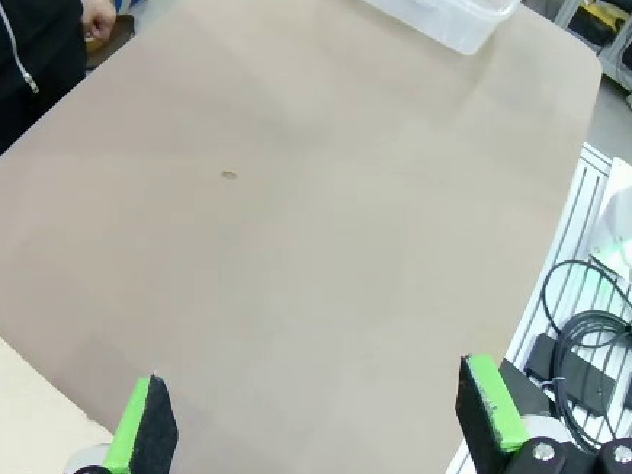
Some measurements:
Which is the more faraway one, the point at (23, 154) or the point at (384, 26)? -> The point at (384, 26).
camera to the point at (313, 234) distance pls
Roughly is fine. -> 557 mm.
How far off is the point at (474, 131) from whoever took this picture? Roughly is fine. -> 658 mm.
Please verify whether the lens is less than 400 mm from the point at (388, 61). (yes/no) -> No.
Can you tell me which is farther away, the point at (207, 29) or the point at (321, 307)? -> The point at (207, 29).
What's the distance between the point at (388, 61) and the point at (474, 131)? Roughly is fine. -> 151 mm.
